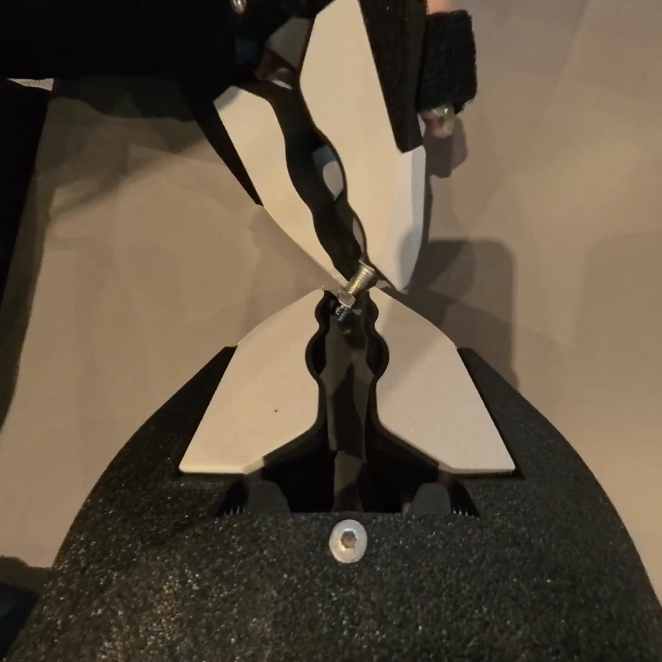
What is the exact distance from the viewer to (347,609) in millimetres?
43

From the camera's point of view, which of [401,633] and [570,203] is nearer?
[401,633]

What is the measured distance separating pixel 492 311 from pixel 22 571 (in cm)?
24.6

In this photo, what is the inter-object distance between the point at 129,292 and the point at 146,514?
148 mm

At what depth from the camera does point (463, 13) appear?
0.085 metres

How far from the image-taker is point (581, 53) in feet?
0.518

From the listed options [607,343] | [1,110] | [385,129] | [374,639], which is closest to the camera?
[374,639]

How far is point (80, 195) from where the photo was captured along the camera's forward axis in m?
0.190

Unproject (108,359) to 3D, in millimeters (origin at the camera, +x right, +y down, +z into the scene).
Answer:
(-112, 14, 170)

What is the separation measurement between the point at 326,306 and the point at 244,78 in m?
0.087

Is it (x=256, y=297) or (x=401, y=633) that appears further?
(x=256, y=297)

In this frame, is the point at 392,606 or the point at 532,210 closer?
the point at 392,606

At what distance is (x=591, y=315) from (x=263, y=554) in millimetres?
160

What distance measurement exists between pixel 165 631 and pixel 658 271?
20.3cm

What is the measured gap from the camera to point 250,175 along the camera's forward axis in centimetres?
13.1

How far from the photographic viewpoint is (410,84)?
3.26 inches

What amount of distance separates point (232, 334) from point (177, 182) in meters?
0.095

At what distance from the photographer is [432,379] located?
8.2 cm

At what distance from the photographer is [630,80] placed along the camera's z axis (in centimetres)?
15.1

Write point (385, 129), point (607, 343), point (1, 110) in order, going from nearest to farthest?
1. point (385, 129)
2. point (607, 343)
3. point (1, 110)

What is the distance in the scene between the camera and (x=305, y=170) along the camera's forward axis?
0.414 feet

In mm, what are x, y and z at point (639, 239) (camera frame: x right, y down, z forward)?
(143, -43, 139)

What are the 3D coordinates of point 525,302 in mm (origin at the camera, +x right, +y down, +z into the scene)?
(91, -13, 143)
